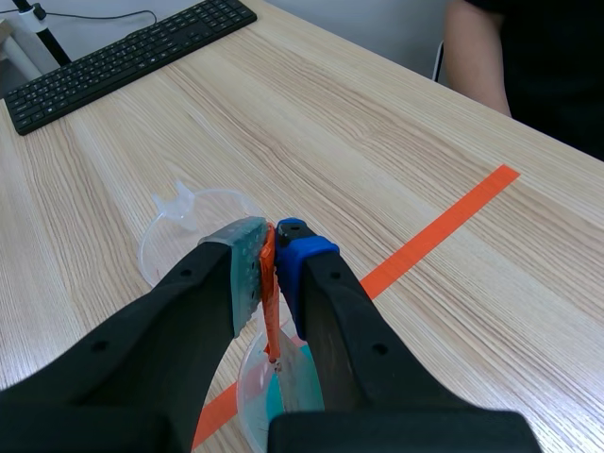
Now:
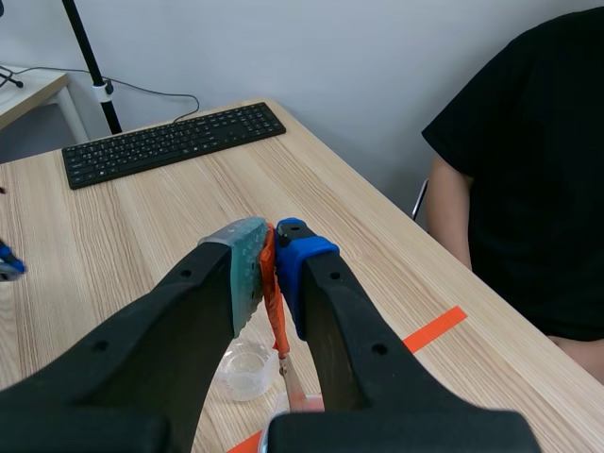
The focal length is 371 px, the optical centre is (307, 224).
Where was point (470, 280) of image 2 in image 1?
[519, 132]
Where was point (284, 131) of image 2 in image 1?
[255, 18]
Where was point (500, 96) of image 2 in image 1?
out of view
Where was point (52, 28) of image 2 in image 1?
out of view
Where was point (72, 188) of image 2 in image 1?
[20, 134]
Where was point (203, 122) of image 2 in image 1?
[157, 29]
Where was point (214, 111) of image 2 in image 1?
[170, 16]
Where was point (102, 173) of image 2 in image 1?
[50, 109]
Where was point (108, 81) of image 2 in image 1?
[36, 6]
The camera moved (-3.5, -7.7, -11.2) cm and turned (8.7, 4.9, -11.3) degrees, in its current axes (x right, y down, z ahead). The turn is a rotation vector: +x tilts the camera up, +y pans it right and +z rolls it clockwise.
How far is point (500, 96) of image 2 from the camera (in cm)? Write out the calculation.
Same point in image 1: out of view, so can't triangulate
Estimated depth ~ 61.1 cm
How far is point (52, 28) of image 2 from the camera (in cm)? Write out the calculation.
Same point in image 1: out of view, so can't triangulate
Estimated depth ~ 87.5 cm
